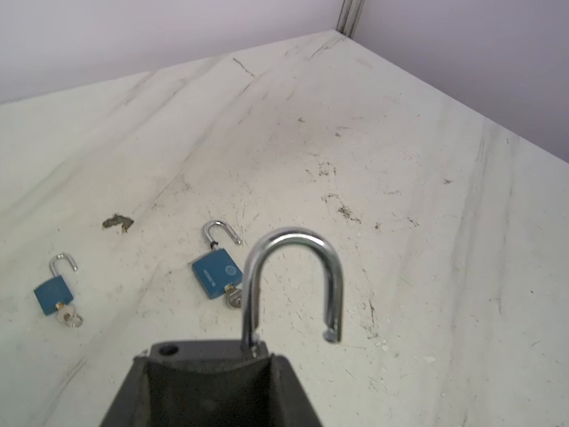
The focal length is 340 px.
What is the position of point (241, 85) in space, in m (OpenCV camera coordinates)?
(-0.073, -0.198, 0.551)

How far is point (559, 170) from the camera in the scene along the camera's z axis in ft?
1.800

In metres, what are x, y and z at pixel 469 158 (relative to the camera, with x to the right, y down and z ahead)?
(0.245, -0.073, 0.530)

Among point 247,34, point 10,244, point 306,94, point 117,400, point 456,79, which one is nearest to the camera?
point 117,400

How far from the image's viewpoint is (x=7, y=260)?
11.09 inches

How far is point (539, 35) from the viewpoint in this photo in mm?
584

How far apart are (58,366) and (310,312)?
0.699 ft

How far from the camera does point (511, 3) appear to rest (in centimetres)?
59.1

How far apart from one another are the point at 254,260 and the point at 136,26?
538 mm

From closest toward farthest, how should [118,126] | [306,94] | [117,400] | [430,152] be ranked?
[117,400]
[118,126]
[430,152]
[306,94]

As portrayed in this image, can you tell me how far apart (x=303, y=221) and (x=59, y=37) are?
0.424 meters

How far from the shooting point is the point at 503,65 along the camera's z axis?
62.9 centimetres

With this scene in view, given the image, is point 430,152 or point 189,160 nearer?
point 189,160

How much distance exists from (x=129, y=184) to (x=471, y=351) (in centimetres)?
36.1

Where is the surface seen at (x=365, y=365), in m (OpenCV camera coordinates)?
(0.061, 0.114, 0.308)

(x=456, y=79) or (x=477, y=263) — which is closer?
(x=477, y=263)

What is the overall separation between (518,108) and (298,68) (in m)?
0.358

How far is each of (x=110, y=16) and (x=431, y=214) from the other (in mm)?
506

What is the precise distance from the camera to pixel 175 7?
1.688 feet

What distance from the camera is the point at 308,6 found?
2.292ft

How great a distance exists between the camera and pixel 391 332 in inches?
13.09

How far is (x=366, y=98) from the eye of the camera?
1.941ft
